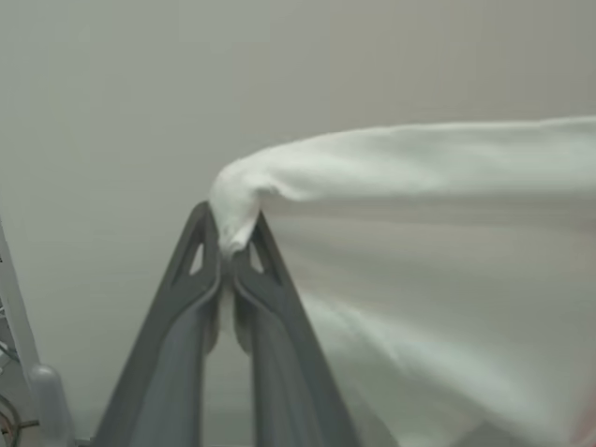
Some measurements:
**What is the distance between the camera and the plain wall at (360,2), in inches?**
Its depth is about 14.2 in.

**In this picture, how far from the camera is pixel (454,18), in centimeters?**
I'd say 37.3 cm.

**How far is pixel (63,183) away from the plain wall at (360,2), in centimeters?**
32.3 cm or so.

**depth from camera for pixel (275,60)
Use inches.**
The camera is 15.0 in from pixel (275,60).

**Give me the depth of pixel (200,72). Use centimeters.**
Somewhere near 38.1 cm.

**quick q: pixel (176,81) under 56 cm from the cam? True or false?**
True.

